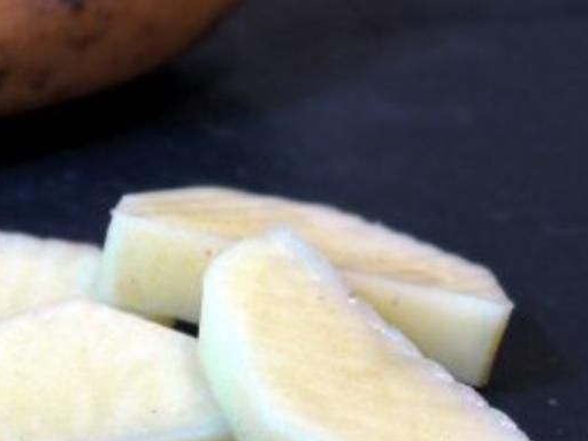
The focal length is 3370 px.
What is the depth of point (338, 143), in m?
0.587
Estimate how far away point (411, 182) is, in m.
0.572
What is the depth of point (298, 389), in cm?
47.2
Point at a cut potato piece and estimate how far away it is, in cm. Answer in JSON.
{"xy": [351, 243], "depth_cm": 52.0}
